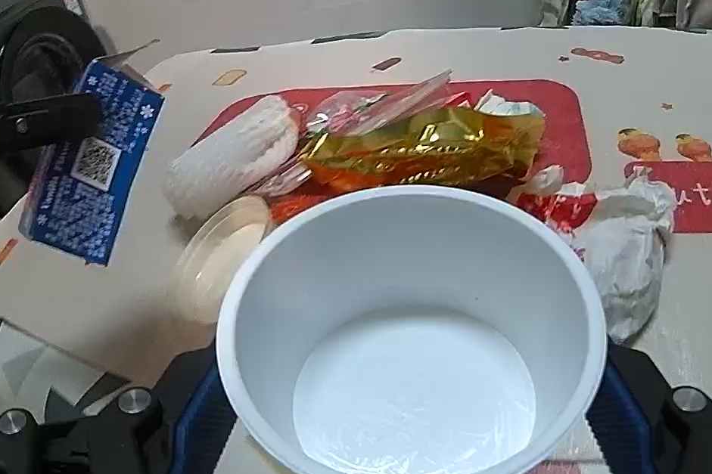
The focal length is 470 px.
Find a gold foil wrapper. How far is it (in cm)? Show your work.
Pixel: (451, 145)
Edges: (301, 154), (540, 141)
Size in pixels = √((540 - 301)² + (154 - 141)²) = 239 px
Real size ≈ 12.9 cm
Depth = focal length · real size / size in pixels = 470 · 12.9 / 239 = 25.4 cm
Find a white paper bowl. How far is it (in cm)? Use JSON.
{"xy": [396, 336], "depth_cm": 12.1}
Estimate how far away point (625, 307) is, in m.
0.20
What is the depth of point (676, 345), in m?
0.20
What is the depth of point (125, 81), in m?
0.17
